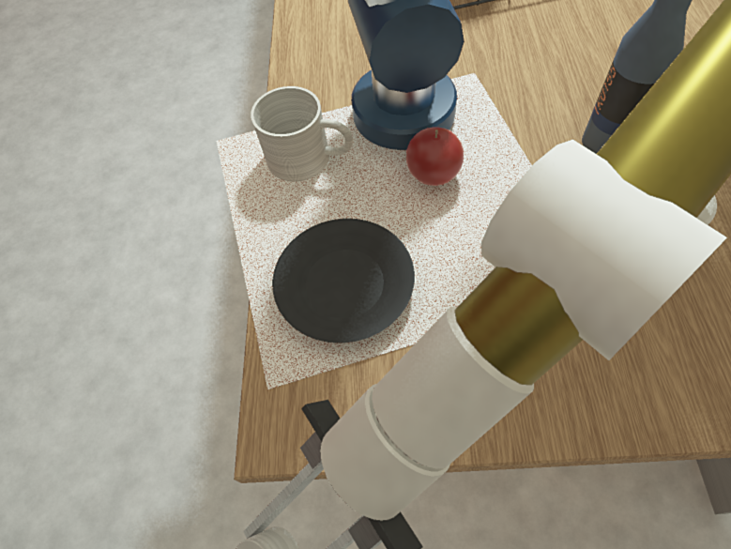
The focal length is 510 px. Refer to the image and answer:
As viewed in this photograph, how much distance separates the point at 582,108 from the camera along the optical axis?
67.7 centimetres

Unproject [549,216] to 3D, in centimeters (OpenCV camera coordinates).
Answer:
(8.1, -2.6, 22.7)

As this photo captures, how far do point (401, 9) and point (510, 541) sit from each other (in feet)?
3.107

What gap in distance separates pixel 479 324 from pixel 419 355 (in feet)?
0.127

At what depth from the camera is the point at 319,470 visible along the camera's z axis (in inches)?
13.52

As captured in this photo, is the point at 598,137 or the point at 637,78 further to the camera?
the point at 598,137

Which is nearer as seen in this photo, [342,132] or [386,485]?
[386,485]

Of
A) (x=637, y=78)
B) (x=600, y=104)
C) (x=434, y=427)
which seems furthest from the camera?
(x=600, y=104)

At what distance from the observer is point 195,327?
1.269 meters

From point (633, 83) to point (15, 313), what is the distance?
4.753ft

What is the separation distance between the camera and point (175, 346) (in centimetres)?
124.8

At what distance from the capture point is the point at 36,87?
1.769 m

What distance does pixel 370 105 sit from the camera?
655mm

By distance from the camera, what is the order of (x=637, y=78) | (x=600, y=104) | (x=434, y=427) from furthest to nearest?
(x=600, y=104), (x=637, y=78), (x=434, y=427)

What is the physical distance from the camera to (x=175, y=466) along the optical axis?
110.6cm

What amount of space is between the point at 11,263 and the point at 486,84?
1346 mm

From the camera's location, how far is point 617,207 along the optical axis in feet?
0.718

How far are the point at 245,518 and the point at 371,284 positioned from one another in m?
0.729

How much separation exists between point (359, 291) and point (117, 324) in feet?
3.150

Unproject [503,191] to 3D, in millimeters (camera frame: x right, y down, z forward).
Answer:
(165, -99, 616)

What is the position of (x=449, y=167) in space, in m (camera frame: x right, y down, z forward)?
(0.096, -0.122, 0.585)

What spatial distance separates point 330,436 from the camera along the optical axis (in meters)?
0.309

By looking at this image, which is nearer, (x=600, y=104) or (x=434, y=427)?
(x=434, y=427)
